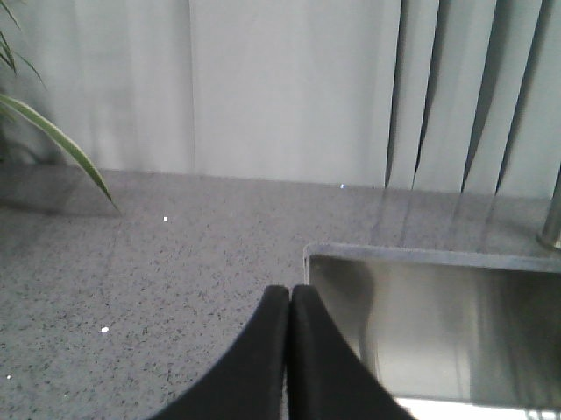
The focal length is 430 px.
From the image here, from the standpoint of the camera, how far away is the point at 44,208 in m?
0.496

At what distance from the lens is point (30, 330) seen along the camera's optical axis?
0.322 metres

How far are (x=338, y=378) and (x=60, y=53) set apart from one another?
61.5 cm

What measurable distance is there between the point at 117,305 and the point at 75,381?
0.076 m

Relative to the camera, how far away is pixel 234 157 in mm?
611

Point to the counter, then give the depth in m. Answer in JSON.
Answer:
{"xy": [159, 263], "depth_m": 0.409}

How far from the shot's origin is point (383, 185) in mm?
621

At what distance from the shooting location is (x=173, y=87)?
576 mm

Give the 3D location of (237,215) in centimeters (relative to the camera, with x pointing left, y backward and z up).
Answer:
(4.0, -51.1, -2.6)

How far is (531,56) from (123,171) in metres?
0.557

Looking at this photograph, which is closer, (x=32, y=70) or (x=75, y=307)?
(x=75, y=307)

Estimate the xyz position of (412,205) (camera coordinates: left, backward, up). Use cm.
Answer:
(-18.4, -56.8, -1.5)

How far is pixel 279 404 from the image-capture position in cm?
6.3

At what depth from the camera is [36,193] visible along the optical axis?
20.90 inches

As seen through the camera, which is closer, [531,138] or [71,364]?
[71,364]

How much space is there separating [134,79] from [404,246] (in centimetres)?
40.2

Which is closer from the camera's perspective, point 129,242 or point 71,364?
point 71,364

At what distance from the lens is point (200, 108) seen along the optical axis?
0.583 meters
